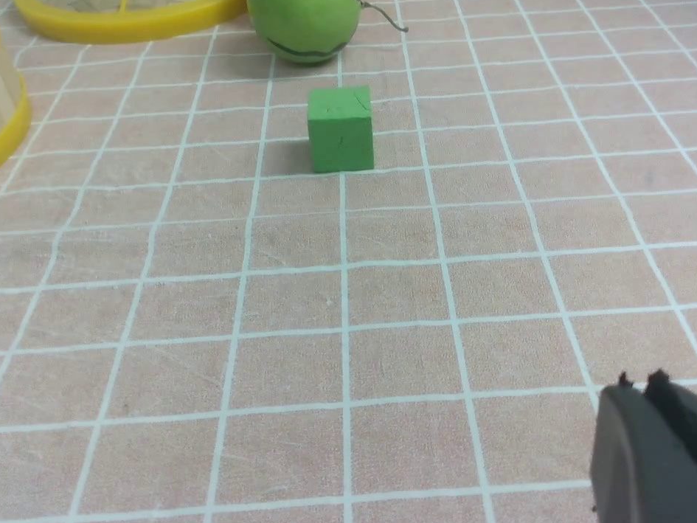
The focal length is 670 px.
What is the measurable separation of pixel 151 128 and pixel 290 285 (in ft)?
0.580

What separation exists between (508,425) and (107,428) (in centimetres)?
15.7

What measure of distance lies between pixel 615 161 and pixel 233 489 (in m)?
0.265

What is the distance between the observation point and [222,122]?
43.0 cm

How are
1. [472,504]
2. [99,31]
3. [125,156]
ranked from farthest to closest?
[99,31] → [125,156] → [472,504]

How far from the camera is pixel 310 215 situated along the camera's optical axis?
1.161ft

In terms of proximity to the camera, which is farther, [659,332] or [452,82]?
[452,82]

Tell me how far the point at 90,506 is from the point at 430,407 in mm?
129

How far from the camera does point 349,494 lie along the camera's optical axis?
0.237 meters

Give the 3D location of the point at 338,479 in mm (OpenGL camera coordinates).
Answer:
(-4, -79, -242)

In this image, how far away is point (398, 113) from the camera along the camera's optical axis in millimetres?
421

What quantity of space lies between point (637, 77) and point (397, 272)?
235 millimetres

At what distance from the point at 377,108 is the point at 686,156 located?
0.603ft

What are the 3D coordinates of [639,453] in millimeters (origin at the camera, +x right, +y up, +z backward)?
(38, -25, -87)

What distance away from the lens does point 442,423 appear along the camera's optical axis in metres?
0.255

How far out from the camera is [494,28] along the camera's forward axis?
19.60 inches

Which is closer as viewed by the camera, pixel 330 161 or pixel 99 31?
pixel 330 161

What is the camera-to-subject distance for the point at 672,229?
0.322 m

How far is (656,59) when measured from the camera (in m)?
0.445

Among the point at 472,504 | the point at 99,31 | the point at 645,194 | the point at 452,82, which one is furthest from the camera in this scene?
the point at 99,31

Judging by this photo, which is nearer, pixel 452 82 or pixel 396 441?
pixel 396 441

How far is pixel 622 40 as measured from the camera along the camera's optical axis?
18.45 inches

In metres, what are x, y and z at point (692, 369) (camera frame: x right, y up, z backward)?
(0.138, -0.043, -0.263)
